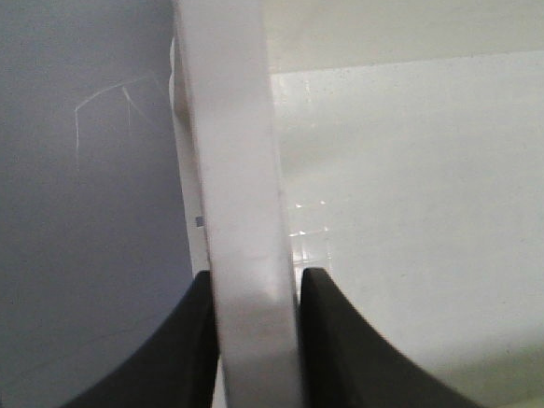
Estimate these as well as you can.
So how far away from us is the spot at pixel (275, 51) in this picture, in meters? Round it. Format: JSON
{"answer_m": 0.25}
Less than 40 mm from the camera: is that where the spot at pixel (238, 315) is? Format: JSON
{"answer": false}
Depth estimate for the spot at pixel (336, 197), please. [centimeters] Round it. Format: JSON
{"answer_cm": 31}
